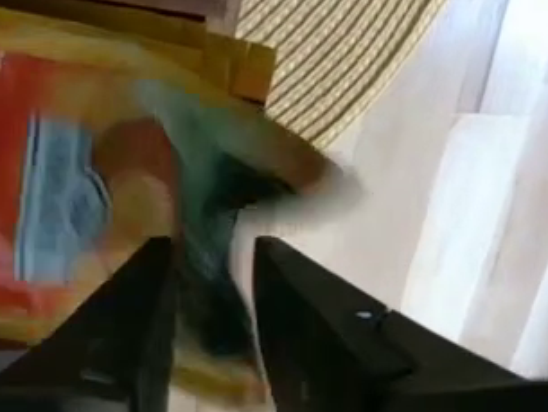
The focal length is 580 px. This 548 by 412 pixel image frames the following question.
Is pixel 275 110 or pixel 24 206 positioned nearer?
pixel 24 206

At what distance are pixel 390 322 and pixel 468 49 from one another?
0.183 metres

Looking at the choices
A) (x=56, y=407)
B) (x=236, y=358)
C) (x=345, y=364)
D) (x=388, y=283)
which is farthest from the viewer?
(x=388, y=283)

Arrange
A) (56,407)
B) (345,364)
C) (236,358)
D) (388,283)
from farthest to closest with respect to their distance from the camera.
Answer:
(388,283) > (236,358) > (345,364) > (56,407)

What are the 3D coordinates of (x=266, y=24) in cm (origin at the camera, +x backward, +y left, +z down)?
(-18.7, 0.3, -5.8)

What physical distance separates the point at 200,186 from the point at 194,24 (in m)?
0.041

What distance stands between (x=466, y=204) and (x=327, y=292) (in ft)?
0.650

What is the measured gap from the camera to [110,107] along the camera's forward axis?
10.3cm

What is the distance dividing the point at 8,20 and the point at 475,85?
19.0cm

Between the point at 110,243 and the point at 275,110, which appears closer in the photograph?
the point at 110,243

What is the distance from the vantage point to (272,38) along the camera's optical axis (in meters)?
0.191

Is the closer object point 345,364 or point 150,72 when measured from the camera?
point 345,364

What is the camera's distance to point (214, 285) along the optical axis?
0.334 feet

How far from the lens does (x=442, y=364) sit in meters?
0.069

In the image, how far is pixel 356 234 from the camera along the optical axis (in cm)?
24.7

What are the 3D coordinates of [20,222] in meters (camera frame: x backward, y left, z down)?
(-0.108, 0.049, 0.003)

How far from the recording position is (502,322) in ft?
1.047

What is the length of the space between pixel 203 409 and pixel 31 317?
0.488ft

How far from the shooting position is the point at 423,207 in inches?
10.18

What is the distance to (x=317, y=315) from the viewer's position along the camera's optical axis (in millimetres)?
81

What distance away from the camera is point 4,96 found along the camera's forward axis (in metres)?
0.105

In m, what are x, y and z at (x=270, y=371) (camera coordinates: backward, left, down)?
(-0.104, 0.001, 0.028)

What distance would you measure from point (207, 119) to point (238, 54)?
2.5cm
